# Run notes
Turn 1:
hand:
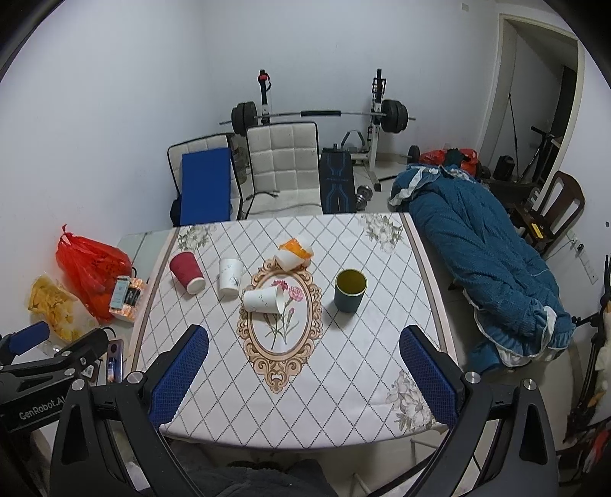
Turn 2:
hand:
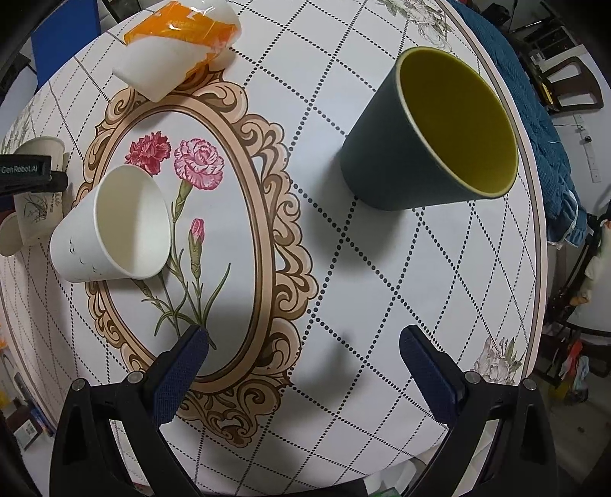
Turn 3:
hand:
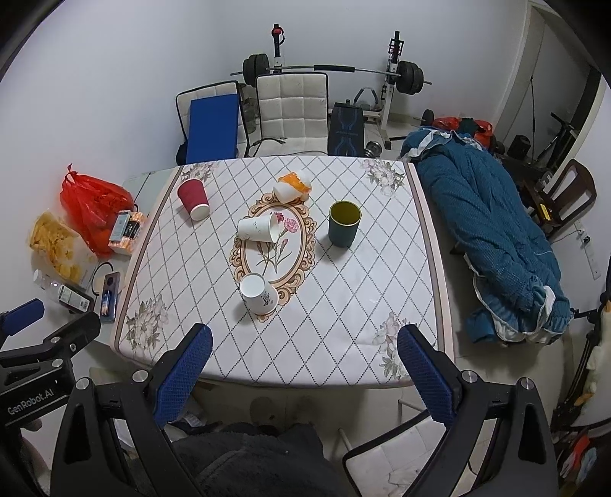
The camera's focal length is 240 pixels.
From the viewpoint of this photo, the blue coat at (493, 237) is 94.3 centimetres away.
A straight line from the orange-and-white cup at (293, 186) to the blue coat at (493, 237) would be 108.4 centimetres long.
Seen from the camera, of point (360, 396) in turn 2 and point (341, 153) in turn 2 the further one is point (360, 396) in turn 2.
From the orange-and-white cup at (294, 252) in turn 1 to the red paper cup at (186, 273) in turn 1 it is 31.3 centimetres.
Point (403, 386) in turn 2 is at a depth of 19.2 centimetres.
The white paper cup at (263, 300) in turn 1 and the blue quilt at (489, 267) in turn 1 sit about 119.2 centimetres from each other.
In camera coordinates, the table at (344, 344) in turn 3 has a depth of 48.3 centimetres.
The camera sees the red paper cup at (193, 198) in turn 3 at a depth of 61.5 centimetres.
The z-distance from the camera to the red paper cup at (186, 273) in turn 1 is 61.4 centimetres.
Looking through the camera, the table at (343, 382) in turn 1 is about 48.1 centimetres away.
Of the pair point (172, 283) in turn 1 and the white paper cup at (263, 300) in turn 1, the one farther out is point (172, 283) in turn 1.
